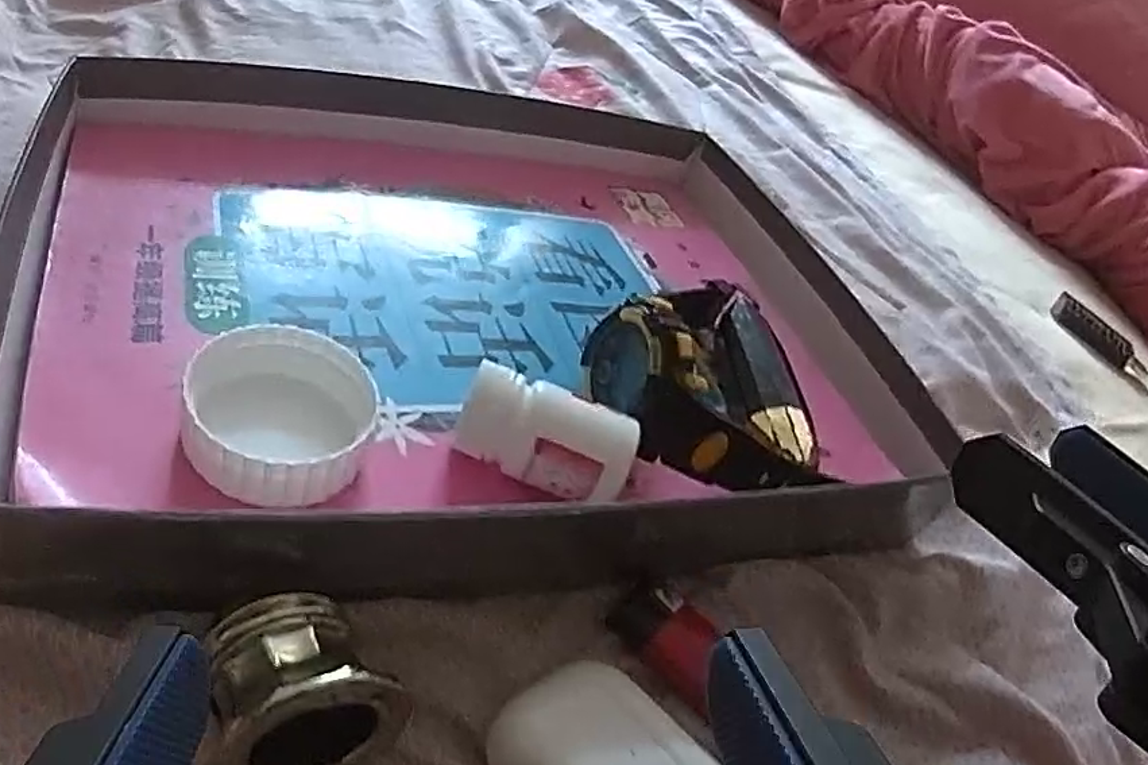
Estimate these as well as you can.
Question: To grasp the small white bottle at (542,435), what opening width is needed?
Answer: 2.6 centimeters

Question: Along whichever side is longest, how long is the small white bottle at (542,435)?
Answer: 4.6 centimeters

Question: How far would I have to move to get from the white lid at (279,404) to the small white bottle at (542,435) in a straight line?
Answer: 6.8 centimeters

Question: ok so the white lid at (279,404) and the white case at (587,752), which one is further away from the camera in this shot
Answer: the white lid

